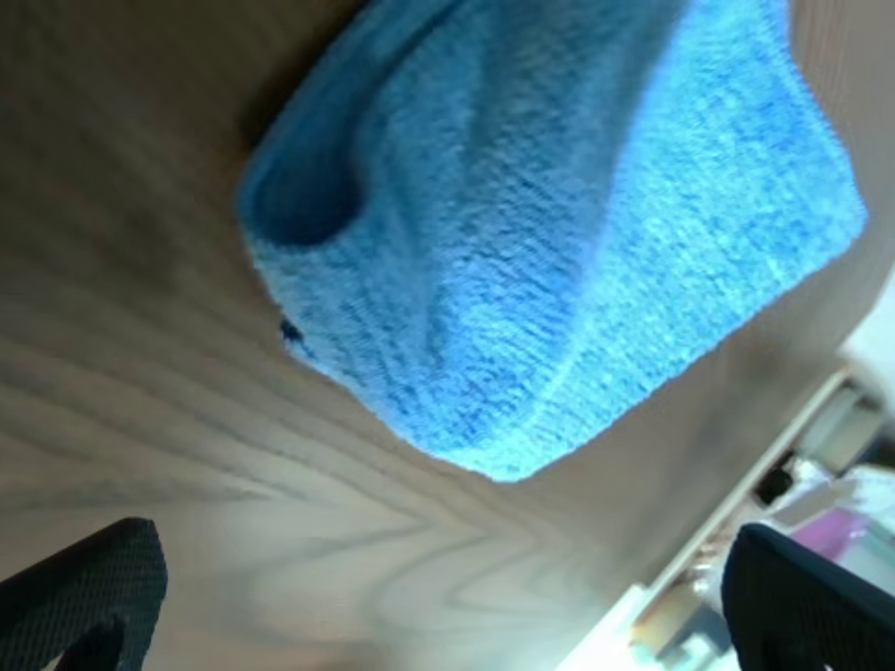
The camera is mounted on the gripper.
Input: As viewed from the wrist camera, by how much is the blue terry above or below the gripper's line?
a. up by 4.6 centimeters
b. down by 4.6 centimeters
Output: a
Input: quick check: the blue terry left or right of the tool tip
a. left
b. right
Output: b
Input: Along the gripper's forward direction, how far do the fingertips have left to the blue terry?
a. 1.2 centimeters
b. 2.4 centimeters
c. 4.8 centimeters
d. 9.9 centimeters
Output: c
